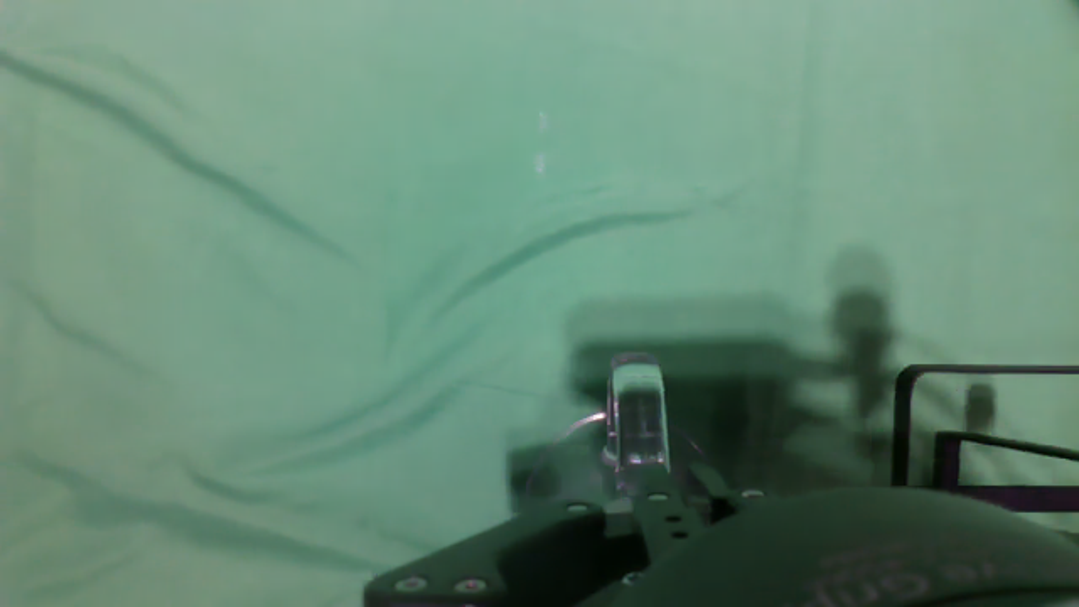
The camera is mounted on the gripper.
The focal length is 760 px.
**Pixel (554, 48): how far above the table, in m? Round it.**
0.00 m

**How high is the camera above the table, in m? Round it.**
0.34 m

